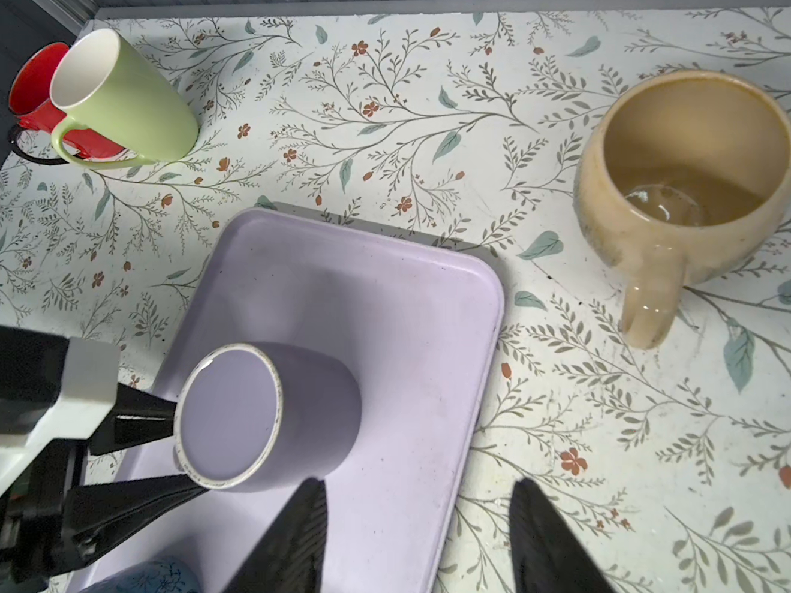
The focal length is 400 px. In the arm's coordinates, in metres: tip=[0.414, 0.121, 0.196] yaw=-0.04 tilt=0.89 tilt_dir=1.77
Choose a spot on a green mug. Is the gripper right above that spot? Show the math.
Green mug: at (113, 95)
Where the gripper would land: (497, 464)
Offset right in the picture ≈ -0.303 m
Offset up in the picture ≈ 0.283 m
Picture right, in the arm's axes = (cos(yaw), sin(yaw)) = (cos(-0.04), sin(-0.04)) = (0.999, -0.040)
Picture up, in the arm's axes = (-sin(yaw), cos(yaw)) = (0.040, 0.999)
Move = offset right × picture right + offset up × picture up = -0.303 × (0.999, -0.040) + 0.283 × (0.040, 0.999) = (-0.291, 0.295) m
Goal = tip + move = (0.414, 0.121) + (-0.291, 0.295) = (0.123, 0.416) m
Length of the move = √((-0.291)² + 0.295²) = 0.414 m
Lined up (within 0.02 m)? 0.414 ≥ 0.02, so no
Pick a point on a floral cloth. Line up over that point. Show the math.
Floral cloth: at (773, 467)
Where the gripper would land: (497, 464)
Offset right in the picture ≈ 0.148 m
Offset up in the picture ≈ -0.001 m
Picture right, in the arm's axes = (cos(yaw), sin(yaw)) = (cos(-0.04), sin(-0.04)) = (0.999, -0.040)
Picture up, in the arm's axes = (-sin(yaw), cos(yaw)) = (0.040, 0.999)
Move = offset right × picture right + offset up × picture up = 0.148 × (0.999, -0.040) + (-0.001) × (0.040, 0.999) = (0.148, -0.007) m
Goal = tip + move = (0.414, 0.121) + (0.148, -0.007) = (0.562, 0.114) m
Length of the move = √(0.148² + (-0.007)²) = 0.148 m
Lined up already (within 0.02 m)? 0.148 ≥ 0.02, so no
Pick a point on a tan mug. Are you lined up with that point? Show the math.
Tan mug: at (689, 165)
Where the gripper would land: (497, 464)
Offset right in the picture ≈ 0.136 m
Offset up in the picture ≈ 0.161 m
Picture right, in the arm's axes = (cos(yaw), sin(yaw)) = (cos(-0.04), sin(-0.04)) = (0.999, -0.040)
Picture up, in the arm's axes = (-sin(yaw), cos(yaw)) = (0.040, 0.999)
Move = offset right × picture right + offset up × picture up = 0.136 × (0.999, -0.040) + 0.161 × (0.040, 0.999) = (0.142, 0.155) m
Goal = tip + move = (0.414, 0.121) + (0.142, 0.155) = (0.556, 0.276) m
Length of the move = √(0.142² + 0.155²) = 0.210 m
Lined up (within 0.02 m)? 0.210 ≥ 0.02, so no
